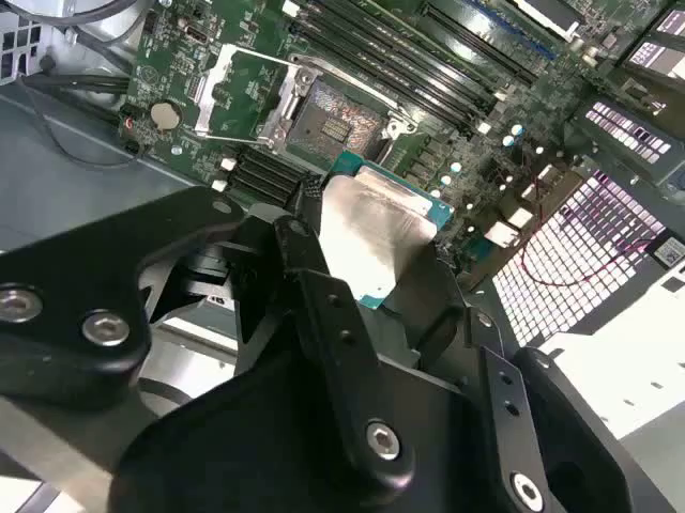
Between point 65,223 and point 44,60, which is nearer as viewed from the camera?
point 65,223

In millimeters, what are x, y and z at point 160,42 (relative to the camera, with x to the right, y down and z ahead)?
(-121, -142, 281)

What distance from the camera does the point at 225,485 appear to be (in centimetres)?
5.5

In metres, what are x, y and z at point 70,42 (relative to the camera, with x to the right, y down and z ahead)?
(-0.189, -0.149, 0.293)

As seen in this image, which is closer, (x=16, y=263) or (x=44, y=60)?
(x=16, y=263)

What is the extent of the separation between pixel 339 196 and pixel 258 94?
193mm

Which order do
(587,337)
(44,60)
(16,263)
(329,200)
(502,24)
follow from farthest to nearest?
(44,60) > (502,24) > (587,337) > (329,200) > (16,263)

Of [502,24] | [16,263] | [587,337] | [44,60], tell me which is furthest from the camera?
[44,60]

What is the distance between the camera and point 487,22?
0.878ft

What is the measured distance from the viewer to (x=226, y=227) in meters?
0.098

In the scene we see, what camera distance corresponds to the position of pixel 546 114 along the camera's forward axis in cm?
30.2

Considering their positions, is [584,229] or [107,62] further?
[107,62]

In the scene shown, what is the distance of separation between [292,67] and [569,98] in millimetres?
194

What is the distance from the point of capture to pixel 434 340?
116mm

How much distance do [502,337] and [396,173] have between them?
5.71 inches

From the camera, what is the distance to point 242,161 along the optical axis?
0.325m

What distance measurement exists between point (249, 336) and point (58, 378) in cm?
5.1

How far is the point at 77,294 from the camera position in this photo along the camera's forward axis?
0.063 meters

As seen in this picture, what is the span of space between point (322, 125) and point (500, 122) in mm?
128

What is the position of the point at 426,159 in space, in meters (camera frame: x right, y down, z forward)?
(0.065, -0.071, 0.320)

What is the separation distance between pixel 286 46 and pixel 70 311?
265 millimetres

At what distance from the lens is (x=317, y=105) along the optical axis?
299 mm

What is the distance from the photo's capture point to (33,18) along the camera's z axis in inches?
8.22
